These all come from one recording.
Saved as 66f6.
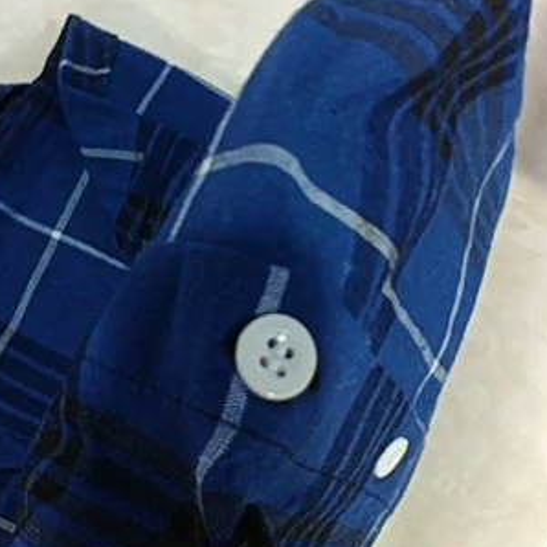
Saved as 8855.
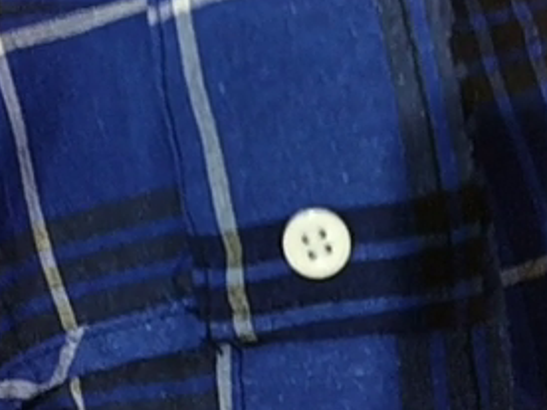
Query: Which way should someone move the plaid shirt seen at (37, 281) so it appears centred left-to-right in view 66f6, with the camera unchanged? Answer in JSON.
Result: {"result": "right"}
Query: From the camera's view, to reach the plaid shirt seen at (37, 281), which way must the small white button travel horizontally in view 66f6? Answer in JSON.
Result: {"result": "left"}
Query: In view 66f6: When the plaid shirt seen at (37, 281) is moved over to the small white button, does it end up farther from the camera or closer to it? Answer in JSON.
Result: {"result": "closer"}
